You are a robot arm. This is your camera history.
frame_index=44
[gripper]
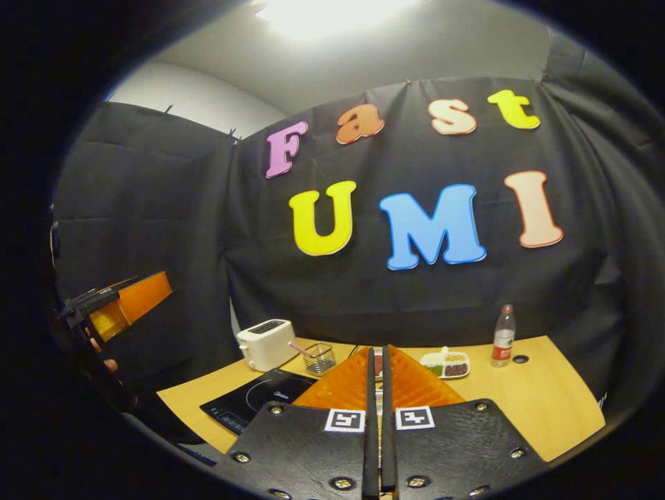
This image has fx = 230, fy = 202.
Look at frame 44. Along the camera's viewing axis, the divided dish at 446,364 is 52.4 cm out.
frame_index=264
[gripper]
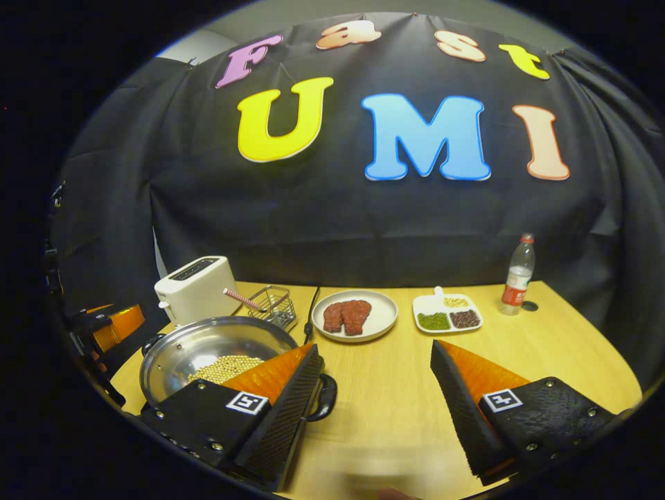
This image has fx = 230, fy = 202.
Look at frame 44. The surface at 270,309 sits 107.7 cm from the camera.
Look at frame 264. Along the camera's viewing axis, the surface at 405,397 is 26.9 cm out.
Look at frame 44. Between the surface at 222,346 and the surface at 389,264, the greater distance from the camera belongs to the surface at 222,346.
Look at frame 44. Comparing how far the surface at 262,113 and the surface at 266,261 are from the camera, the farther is the surface at 262,113.
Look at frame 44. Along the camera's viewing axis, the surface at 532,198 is 51.8 cm out.
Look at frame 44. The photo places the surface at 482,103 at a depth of 59.5 cm.
